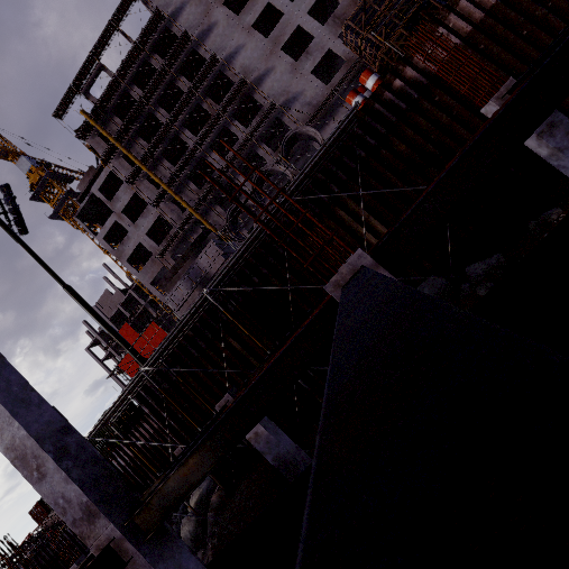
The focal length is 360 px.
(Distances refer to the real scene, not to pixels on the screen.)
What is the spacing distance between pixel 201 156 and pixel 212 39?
11.9 meters

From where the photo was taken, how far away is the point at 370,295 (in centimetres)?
150

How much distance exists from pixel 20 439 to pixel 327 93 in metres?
38.3

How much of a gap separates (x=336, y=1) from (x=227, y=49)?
11992 mm

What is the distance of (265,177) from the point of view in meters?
4.21

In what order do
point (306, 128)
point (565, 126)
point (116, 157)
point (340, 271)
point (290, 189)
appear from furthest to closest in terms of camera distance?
point (116, 157) → point (306, 128) → point (290, 189) → point (565, 126) → point (340, 271)

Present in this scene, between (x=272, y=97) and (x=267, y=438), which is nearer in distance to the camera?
(x=267, y=438)

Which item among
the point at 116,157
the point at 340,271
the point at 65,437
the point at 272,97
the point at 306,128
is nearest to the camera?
the point at 340,271

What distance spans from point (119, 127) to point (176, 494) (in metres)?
44.2

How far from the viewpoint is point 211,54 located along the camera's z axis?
118 ft

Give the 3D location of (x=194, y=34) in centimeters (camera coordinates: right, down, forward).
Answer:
(-958, -2649, 3772)

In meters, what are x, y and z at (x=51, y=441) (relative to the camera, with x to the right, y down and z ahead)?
(-3.48, 2.34, 5.12)

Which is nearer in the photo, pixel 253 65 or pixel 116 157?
pixel 253 65

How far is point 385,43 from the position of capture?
507 inches

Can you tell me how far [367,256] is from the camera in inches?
158

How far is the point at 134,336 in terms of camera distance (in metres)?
65.9

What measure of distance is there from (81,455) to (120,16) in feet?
153

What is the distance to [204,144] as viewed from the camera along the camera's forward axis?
125ft

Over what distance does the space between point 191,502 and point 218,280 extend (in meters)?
12.9

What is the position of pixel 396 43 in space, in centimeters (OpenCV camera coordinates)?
(401, -870, 1331)

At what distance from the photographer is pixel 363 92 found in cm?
1427

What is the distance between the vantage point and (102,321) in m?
16.1

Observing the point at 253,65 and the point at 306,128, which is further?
the point at 253,65
